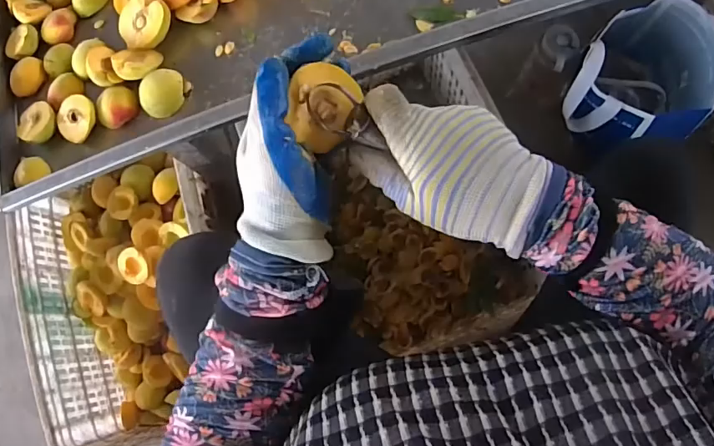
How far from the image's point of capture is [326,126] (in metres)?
0.358

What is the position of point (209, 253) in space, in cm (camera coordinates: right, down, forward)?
(-13.7, 3.0, 46.9)

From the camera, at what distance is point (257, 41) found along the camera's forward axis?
0.631 m

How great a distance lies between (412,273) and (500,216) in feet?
1.727

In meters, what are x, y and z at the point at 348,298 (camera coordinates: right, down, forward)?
(-0.014, 0.133, 0.911)

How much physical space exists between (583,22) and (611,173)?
0.955 feet

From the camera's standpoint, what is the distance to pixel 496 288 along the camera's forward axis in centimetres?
88.0

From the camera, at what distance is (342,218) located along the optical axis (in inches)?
37.05

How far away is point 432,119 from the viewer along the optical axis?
33.1 centimetres

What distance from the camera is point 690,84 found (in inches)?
31.83

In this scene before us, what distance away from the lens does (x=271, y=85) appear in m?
0.331

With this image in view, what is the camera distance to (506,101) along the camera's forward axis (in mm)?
997

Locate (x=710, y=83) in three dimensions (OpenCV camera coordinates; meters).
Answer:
(0.658, -0.228, 0.751)

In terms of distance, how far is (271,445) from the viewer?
14.18 inches
